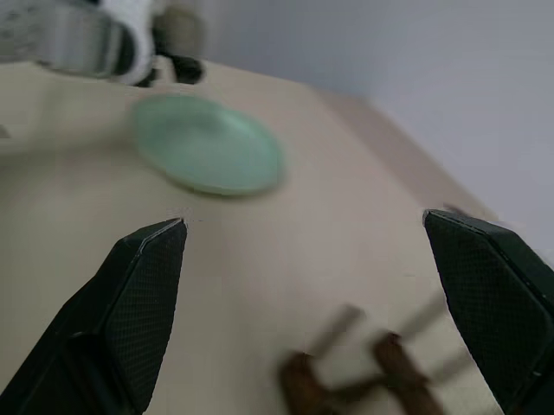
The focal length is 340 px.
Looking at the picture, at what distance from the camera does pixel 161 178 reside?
14.20 inches

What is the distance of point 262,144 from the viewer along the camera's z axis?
0.497 metres

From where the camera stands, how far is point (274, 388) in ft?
0.779

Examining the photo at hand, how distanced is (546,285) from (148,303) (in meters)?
0.078

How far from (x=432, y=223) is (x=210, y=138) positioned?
1.295 feet

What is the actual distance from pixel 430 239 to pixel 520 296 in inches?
1.43

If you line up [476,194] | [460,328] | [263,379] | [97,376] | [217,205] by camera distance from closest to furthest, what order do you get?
[97,376] → [460,328] → [263,379] → [217,205] → [476,194]

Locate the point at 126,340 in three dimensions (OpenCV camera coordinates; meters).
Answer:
(-0.028, 0.025, 0.064)

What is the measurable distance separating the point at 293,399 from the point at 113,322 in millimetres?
213

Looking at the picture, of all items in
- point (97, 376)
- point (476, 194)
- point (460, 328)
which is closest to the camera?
point (97, 376)

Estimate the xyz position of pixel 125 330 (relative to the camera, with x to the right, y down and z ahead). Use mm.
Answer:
(-28, 23, 63)

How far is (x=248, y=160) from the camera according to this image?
0.454 meters

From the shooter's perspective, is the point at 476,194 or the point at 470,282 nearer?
the point at 470,282

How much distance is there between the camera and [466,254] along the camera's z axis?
0.081m

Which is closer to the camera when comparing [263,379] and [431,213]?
[431,213]

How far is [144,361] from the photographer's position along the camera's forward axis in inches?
2.80

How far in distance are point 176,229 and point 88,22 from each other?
0.233 metres

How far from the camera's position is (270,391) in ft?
0.773

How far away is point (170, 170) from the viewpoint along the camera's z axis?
36.9 centimetres

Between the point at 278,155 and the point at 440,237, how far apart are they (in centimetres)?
40.6

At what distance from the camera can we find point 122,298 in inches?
2.48

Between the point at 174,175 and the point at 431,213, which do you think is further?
the point at 174,175

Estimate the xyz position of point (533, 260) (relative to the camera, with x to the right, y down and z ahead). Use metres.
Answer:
(0.053, 0.011, 0.068)
